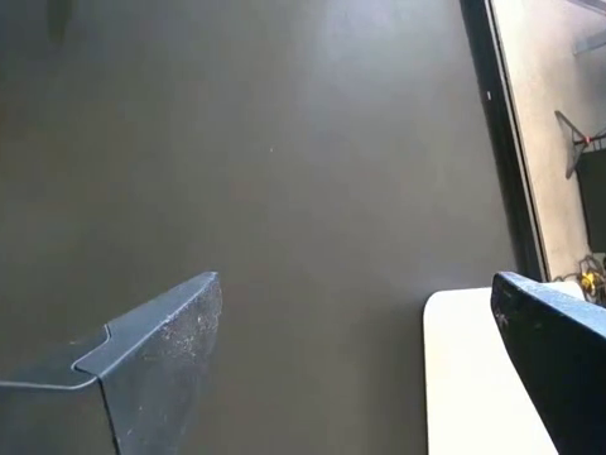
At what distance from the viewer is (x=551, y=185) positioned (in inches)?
84.37

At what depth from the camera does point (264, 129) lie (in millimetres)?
309

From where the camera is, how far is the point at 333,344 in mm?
317

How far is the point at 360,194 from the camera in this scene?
13.78 inches

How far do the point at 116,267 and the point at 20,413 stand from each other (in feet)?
0.701

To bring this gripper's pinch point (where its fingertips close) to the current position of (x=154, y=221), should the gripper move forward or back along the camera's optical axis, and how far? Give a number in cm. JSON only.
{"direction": "forward", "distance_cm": 15.2}

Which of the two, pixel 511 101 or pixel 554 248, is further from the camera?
pixel 554 248

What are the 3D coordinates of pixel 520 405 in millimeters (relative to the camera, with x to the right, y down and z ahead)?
(192, 156, 347)

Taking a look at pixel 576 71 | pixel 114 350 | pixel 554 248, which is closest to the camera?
pixel 114 350

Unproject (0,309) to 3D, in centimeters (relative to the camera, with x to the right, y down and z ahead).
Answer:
(-15.3, 4.1, 21.5)

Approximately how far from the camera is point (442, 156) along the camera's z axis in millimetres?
415

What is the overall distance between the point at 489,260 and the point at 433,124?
0.521 feet

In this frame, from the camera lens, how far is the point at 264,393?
0.283 meters

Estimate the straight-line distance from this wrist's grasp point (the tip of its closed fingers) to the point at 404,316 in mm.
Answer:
268

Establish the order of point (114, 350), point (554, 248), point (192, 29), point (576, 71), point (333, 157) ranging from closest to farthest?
1. point (114, 350)
2. point (192, 29)
3. point (333, 157)
4. point (554, 248)
5. point (576, 71)

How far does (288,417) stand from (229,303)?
0.303 ft

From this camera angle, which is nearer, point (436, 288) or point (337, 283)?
point (337, 283)

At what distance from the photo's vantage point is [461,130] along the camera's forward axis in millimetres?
438

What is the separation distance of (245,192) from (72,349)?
23.1 centimetres

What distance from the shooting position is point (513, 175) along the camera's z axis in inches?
18.16

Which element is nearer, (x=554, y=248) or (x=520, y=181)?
(x=520, y=181)

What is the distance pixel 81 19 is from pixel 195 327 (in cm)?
24.4

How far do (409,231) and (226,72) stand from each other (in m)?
0.207

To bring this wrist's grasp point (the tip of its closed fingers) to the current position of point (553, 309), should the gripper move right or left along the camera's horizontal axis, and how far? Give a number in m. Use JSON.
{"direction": "right", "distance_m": 0.034}

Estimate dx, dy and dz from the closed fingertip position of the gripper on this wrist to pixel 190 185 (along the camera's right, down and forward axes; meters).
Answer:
(-0.091, -0.047, 0.166)

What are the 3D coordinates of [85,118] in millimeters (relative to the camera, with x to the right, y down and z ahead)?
(-127, -64, 247)

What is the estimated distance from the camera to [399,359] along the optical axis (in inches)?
13.75
